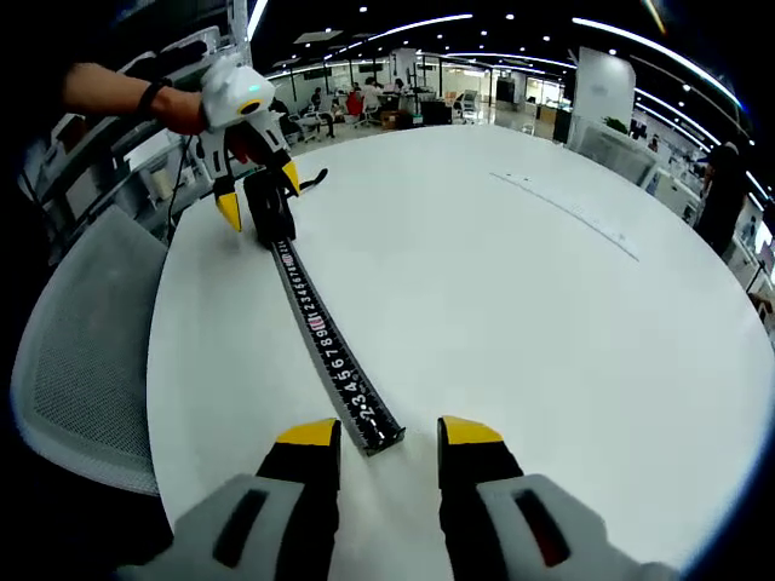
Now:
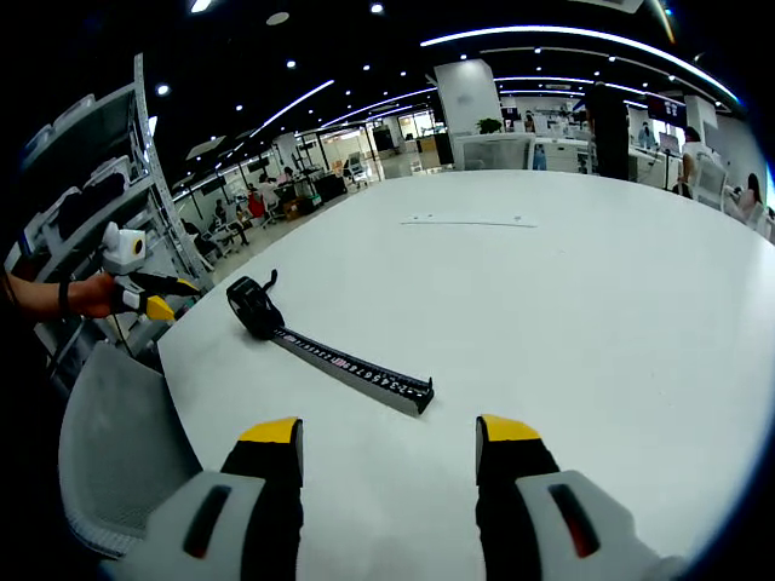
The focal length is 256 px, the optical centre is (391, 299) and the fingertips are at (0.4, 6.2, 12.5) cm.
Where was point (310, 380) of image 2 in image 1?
[279, 324]
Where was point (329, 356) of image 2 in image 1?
[312, 308]
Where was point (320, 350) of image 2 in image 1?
[307, 293]
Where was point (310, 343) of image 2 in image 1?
[304, 277]
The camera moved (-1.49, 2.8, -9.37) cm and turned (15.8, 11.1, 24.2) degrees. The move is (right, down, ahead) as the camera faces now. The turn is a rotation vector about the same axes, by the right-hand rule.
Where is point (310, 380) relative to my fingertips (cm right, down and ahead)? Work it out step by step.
Same point in image 1: (279, 324)
Lens distortion: small
Corrected for the turn = (279, 324) rotated by (-15.8, -11.1, -24.2) degrees = (242, 472)
Parallax in y = 472 - 380 = 92 px
Pixels from centre = 472 - 299 = 173 px
Depth = (focal length * move down - pixels from centre * move ahead) / parallax = (256 * 2.8 - 173 * (-9.37)) / 92 = (716.8 - (-1621.01)) / 92 = 2337.81 / 92 = 25.4 cm
Right of the camera: about -8.6 cm
Down from the camera: about 8.6 cm
Offset = (right, down, depth) - fingertips = (-8.6, 8.6, 25.4) - (0.4, 6.2, 12.5) = (-9.0, 2.4, 12.9) cm
If I closed now, would that point be between the fingertips? no
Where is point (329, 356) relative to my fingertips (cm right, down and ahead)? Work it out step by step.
Same point in image 1: (312, 308)
Lens distortion: small
Corrected for the turn = (312, 308) rotated by (-15.8, -11.1, -24.2) degrees = (276, 432)
Parallax in y = 432 - 356 = 76 px
Pixels from centre = 432 - 299 = 133 px
Depth = (focal length * move down - pixels from centre * move ahead) / parallax = (256 * 2.8 - 133 * (-9.37)) / 76 = (716.8 - (-1246.21)) / 76 = 1963.01 / 76 = 25.8 cm
Right of the camera: about -6.5 cm
Down from the camera: about 6.0 cm
Offset = (right, down, depth) - fingertips = (-6.5, 6.0, 25.8) - (0.4, 6.2, 12.5) = (-6.9, -0.2, 13.3) cm
If I closed now, would that point be between the fingertips? no
